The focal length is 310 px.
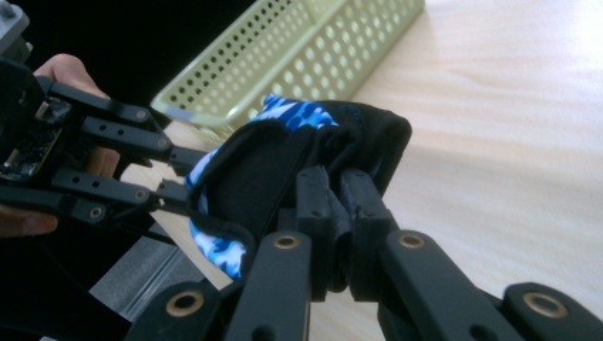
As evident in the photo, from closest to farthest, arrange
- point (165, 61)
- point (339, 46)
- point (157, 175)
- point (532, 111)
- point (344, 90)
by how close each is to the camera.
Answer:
point (532, 111) < point (339, 46) < point (344, 90) < point (157, 175) < point (165, 61)

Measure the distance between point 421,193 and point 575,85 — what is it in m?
0.121

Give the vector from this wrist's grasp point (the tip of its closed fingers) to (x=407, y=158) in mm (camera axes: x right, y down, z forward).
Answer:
(71, -16, 120)

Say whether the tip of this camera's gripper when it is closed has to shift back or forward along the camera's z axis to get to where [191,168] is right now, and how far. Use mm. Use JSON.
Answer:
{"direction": "forward", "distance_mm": 65}

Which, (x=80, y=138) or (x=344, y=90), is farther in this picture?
(x=344, y=90)

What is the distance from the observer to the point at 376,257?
0.073 metres

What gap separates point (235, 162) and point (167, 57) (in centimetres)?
99.2

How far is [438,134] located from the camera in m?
0.231

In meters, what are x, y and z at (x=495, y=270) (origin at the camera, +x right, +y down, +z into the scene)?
(0.099, 0.051, 0.157)

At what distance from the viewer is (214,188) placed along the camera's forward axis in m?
0.117

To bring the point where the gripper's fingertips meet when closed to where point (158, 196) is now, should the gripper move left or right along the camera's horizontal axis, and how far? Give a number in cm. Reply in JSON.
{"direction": "left", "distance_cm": 8.6}

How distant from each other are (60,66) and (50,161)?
3.13 inches

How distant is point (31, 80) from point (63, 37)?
2.765ft

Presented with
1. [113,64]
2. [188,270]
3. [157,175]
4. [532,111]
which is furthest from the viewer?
[188,270]

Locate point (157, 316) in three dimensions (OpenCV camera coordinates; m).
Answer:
(-0.024, 0.025, 0.052)

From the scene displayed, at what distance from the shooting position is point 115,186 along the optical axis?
0.168 meters

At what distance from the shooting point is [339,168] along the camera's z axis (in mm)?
98

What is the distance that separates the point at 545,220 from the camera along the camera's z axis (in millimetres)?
160

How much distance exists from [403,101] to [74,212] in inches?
9.90

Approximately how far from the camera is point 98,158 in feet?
0.671

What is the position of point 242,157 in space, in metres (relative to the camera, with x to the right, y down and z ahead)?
(-0.022, -0.005, 0.118)

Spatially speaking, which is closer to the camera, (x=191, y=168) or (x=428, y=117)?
(x=191, y=168)

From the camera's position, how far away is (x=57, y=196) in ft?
0.509

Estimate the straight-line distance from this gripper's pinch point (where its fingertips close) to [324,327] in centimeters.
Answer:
11.2

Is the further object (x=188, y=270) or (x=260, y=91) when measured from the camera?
(x=188, y=270)

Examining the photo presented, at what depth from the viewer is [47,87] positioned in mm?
175

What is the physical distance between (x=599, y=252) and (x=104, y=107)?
26.3cm
